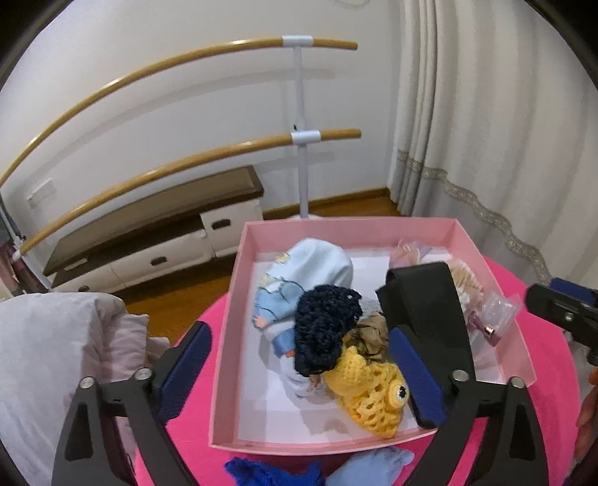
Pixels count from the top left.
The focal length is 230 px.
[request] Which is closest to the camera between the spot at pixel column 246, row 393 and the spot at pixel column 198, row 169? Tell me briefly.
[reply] The spot at pixel column 246, row 393 sits closer.
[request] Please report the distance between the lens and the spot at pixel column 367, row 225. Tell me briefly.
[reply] It's about 0.30 m away.
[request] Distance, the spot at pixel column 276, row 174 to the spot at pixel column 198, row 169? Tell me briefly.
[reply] Around 0.44 m.
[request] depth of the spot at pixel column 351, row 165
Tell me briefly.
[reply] Looks like 1.39 m.
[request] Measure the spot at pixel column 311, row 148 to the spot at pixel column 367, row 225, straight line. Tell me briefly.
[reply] Estimated: 1.10 m.
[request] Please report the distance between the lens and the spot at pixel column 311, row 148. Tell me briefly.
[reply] It's 1.23 m away.
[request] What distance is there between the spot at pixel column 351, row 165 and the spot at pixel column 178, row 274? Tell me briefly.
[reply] Best guess: 1.27 m.
